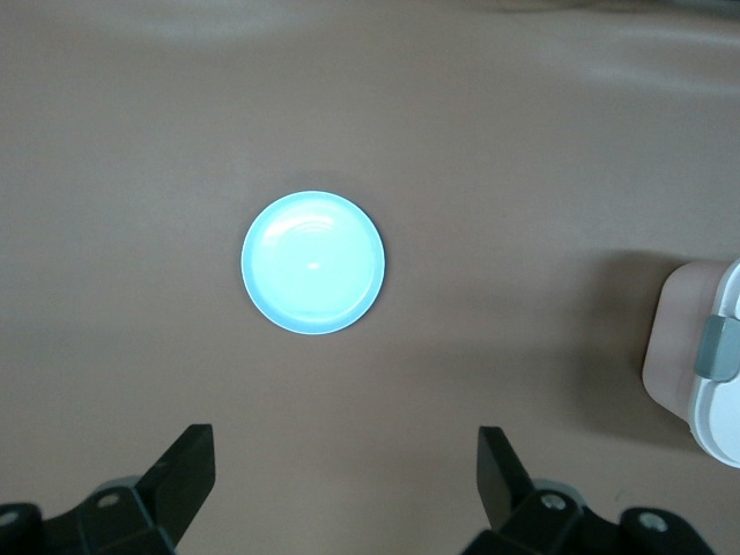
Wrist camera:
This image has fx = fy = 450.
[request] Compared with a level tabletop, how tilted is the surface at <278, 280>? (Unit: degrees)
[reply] 2
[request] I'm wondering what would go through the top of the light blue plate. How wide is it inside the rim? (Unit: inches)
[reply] 6.8
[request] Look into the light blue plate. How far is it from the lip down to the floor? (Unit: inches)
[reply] 0.4
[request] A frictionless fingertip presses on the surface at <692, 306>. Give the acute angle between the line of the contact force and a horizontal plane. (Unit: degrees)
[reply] 8
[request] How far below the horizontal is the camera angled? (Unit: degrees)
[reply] 86
